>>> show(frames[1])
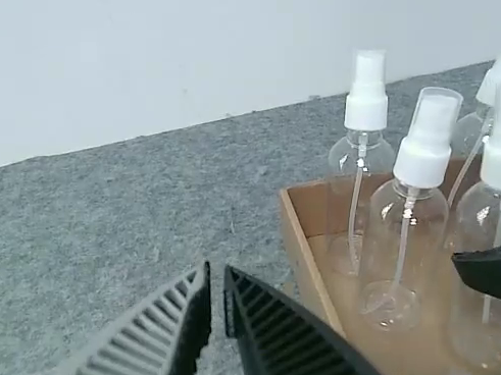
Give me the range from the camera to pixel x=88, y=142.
The depth is 0.447 m.

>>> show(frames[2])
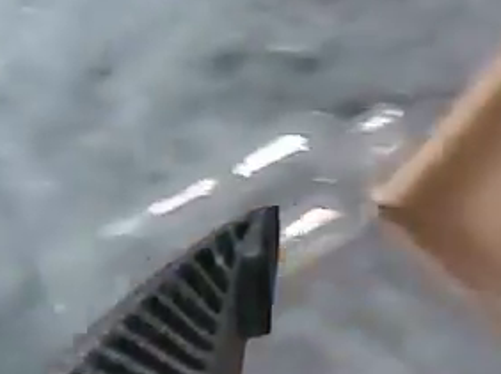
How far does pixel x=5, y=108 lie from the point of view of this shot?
It's 0.280 m away.

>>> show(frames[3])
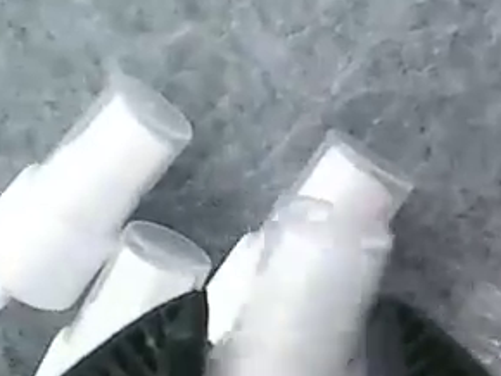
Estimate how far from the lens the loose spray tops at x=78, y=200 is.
Approximately 0.153 m.

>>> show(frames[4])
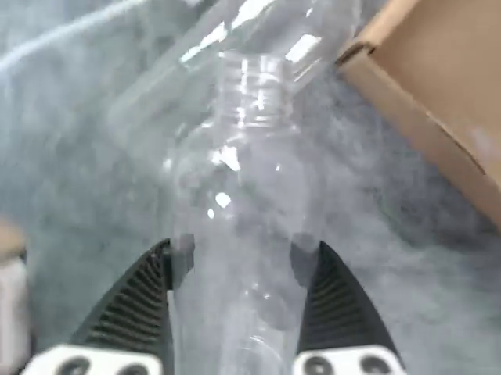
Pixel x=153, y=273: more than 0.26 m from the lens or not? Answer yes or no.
no

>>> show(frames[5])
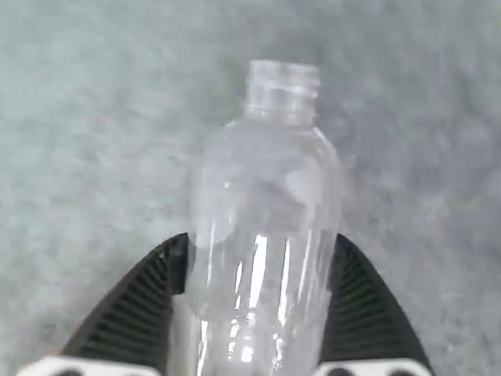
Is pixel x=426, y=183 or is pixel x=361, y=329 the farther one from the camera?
Pixel x=426, y=183 is farther.

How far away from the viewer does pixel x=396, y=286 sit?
Close to 0.156 m.

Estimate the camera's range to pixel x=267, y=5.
Roughly 0.159 m from the viewpoint.

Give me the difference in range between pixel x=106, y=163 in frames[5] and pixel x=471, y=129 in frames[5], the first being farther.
0.066 m behind.

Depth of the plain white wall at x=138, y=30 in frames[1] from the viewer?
I'd say 0.406 m.

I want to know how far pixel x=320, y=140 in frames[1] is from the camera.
Looks like 0.390 m.

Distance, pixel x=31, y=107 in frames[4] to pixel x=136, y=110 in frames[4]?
Just about 0.049 m.

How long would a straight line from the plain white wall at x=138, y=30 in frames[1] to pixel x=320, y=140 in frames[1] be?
0.185 m or so.

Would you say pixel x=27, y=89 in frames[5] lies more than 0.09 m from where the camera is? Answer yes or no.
yes

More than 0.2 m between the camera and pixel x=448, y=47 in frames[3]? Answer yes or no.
no

